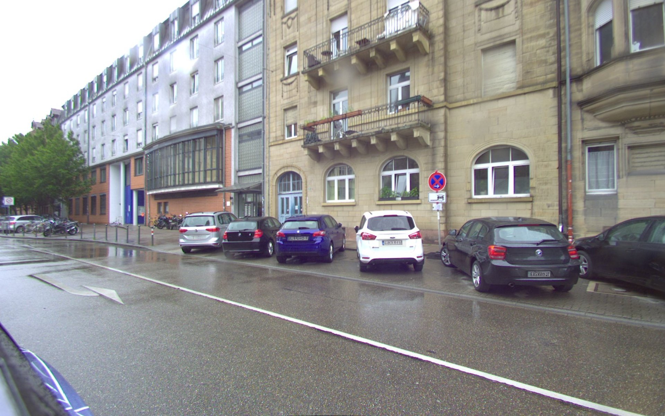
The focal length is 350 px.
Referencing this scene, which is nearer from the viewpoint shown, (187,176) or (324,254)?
(324,254)

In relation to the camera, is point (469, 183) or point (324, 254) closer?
point (324, 254)

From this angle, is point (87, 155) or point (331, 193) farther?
point (87, 155)

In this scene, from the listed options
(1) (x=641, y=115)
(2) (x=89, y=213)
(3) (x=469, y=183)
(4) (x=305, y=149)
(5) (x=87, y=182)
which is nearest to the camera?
(1) (x=641, y=115)

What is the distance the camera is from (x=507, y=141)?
12.4m

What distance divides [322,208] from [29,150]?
1677 inches

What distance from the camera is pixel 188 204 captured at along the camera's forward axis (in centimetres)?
2776

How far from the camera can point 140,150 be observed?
34.3m

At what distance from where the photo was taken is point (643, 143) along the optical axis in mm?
10083

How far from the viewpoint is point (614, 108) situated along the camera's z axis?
33.0 ft

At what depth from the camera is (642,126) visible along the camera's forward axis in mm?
9975

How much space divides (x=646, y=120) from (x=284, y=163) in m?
15.6

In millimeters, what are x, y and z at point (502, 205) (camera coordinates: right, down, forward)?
(6323, -55, 12485)

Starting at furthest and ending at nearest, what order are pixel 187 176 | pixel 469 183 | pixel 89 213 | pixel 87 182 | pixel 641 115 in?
pixel 89 213 > pixel 87 182 > pixel 187 176 > pixel 469 183 > pixel 641 115

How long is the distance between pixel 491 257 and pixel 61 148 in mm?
45083

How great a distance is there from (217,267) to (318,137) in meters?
8.14

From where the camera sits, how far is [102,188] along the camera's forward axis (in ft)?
137

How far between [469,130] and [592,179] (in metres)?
4.26

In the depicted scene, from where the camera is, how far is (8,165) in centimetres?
4821

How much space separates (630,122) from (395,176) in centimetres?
791

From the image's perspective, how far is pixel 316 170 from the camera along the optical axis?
17958 mm

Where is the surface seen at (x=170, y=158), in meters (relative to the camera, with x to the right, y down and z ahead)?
(-12.62, -3.73, 27.75)

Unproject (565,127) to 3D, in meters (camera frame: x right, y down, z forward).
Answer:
(7.76, -2.50, 11.25)
